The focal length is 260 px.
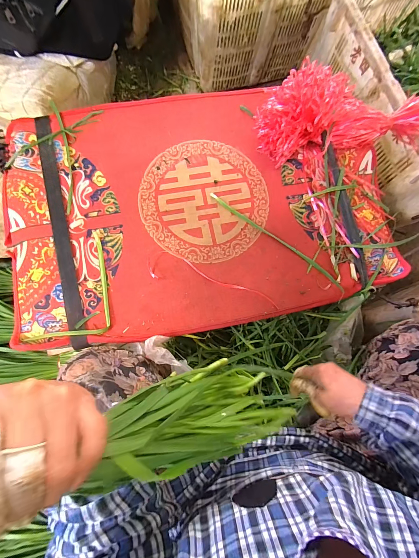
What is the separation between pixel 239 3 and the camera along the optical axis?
73.0cm

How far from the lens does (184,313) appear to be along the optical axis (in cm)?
48.4

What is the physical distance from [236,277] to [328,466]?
0.33 metres

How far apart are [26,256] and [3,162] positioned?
21.1cm

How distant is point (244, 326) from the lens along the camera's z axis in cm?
58.9

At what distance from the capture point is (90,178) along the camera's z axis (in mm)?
520

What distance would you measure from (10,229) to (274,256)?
0.52 meters

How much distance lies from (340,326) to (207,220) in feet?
1.16

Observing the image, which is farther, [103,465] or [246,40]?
[246,40]

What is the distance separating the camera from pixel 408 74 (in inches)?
30.15

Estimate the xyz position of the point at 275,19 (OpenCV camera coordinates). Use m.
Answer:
(0.194, -0.756, 0.799)

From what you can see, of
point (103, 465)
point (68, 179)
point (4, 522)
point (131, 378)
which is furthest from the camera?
point (68, 179)

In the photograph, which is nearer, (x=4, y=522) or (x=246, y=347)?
(x=4, y=522)

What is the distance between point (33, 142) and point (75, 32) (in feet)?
1.16

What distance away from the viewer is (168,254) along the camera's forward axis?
50.3 cm

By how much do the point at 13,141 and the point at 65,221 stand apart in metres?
0.20

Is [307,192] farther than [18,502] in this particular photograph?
Yes

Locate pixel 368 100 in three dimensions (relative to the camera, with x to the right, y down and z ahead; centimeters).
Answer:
(41.8, -46.4, 70.3)

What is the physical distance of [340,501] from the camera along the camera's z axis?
0.598 feet

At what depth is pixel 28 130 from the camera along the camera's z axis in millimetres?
524

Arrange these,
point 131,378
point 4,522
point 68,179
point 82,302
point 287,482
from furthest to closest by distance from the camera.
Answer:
1. point 68,179
2. point 82,302
3. point 131,378
4. point 287,482
5. point 4,522

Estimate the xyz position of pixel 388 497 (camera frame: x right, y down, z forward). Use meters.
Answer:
(0.167, 0.204, 0.228)

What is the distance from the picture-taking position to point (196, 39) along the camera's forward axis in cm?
85.2
